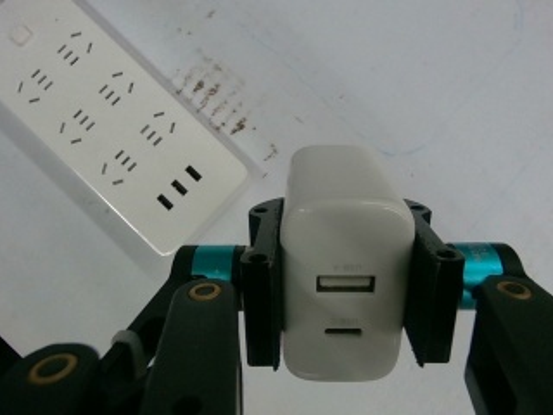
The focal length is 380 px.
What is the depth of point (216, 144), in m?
0.266
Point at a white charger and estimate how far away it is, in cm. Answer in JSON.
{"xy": [346, 237], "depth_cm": 8.5}
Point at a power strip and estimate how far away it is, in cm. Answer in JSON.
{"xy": [38, 52], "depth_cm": 26.6}
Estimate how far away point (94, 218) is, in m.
0.288
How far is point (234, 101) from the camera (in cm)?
29.8
